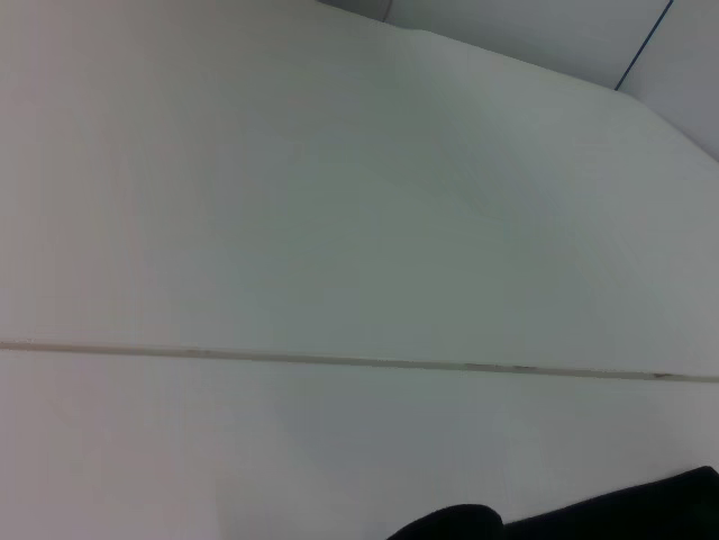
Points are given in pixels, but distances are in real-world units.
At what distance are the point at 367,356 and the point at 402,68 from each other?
466 millimetres

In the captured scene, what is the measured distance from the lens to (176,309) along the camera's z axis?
0.994ft

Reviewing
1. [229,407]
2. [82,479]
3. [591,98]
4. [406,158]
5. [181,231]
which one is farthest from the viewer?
[591,98]

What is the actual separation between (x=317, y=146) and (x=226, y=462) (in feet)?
0.948

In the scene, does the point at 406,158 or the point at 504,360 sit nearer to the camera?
the point at 504,360

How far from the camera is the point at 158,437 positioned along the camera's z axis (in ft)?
0.813

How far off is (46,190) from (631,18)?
3.025 ft

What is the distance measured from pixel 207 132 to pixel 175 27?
170 millimetres

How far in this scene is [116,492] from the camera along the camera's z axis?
8.86 inches

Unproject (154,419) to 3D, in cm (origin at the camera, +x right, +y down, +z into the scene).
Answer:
(-7.2, 5.3, 25.3)

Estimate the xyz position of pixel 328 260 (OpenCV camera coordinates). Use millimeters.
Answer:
(-13, -8, 380)

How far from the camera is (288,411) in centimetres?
28.1

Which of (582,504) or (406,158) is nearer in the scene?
(582,504)

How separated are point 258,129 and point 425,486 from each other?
0.287 meters

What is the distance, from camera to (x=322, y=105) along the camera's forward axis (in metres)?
0.555

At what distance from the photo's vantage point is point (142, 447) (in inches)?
9.52

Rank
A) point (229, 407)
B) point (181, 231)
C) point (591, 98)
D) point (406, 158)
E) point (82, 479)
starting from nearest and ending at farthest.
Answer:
point (82, 479) < point (229, 407) < point (181, 231) < point (406, 158) < point (591, 98)

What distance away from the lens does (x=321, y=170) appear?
464 millimetres

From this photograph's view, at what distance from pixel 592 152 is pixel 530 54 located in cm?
31.0

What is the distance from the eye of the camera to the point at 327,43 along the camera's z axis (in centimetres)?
68.5

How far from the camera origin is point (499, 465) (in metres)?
0.304

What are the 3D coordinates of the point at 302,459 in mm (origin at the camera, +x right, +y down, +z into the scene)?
(-19, 71, 264)
